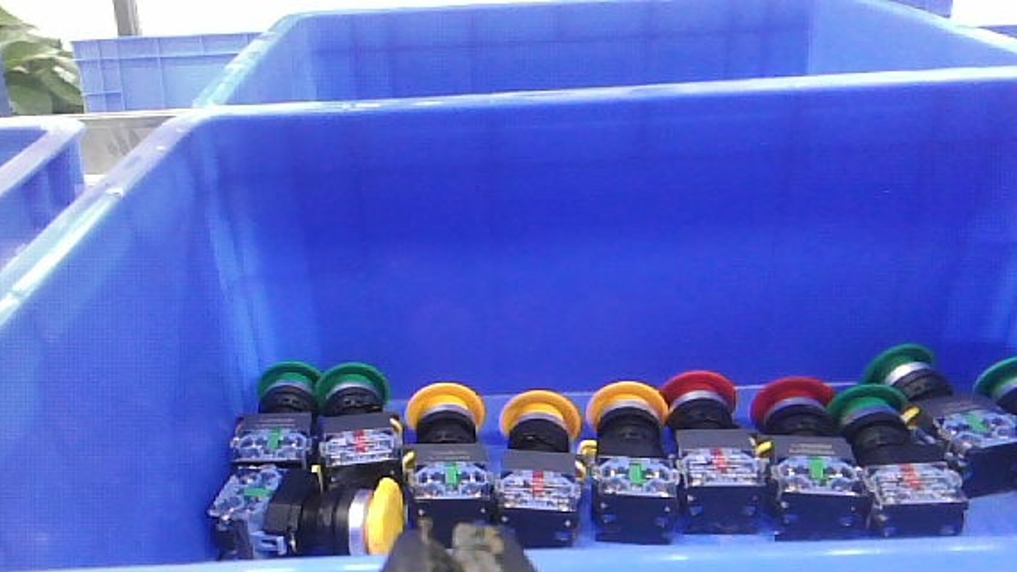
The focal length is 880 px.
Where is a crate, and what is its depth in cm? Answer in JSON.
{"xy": [524, 45], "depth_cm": 65.2}
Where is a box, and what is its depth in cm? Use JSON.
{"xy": [761, 230], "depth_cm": 41.9}
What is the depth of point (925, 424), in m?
0.392
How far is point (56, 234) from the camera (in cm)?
27.3
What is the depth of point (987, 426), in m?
0.381
